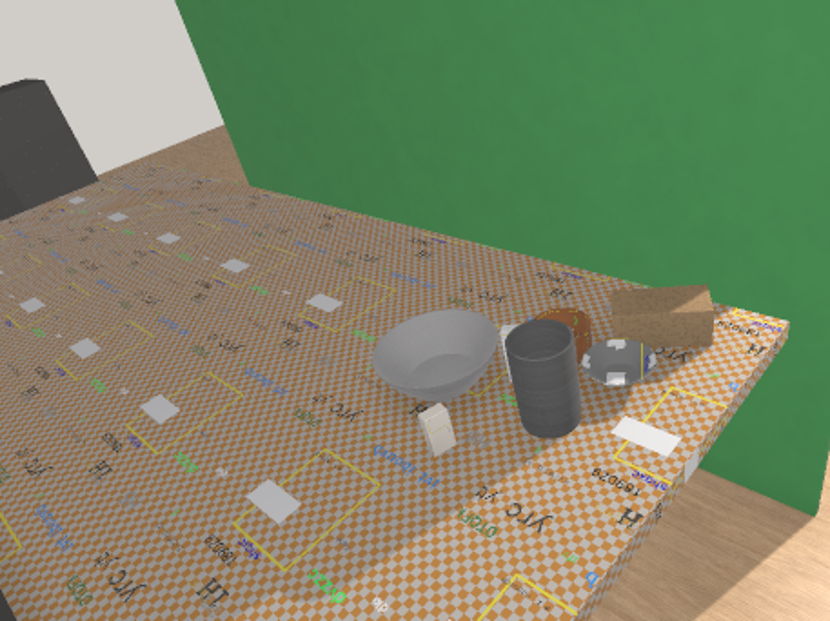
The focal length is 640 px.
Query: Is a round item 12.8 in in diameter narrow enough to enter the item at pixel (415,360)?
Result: No
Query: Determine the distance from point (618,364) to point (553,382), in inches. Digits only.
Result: 5.9
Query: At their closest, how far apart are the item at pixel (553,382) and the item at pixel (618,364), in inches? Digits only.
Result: 0.9
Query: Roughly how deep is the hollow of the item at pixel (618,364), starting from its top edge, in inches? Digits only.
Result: 0.8
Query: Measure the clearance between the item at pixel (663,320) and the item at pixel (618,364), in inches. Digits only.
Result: 0.4
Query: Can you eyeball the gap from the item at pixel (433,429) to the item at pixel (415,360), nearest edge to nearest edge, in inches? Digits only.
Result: 1.1
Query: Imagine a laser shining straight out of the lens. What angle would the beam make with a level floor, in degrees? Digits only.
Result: 31
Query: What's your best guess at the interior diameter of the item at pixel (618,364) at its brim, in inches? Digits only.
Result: 3.2
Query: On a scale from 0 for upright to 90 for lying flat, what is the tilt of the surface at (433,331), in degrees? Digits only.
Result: 33
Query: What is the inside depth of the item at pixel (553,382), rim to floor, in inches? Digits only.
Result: 4.2
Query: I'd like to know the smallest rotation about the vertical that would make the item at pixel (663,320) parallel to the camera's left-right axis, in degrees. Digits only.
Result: 14
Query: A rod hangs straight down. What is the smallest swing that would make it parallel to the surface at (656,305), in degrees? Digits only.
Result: 88
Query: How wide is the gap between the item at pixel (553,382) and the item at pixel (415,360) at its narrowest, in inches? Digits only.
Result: 1.7
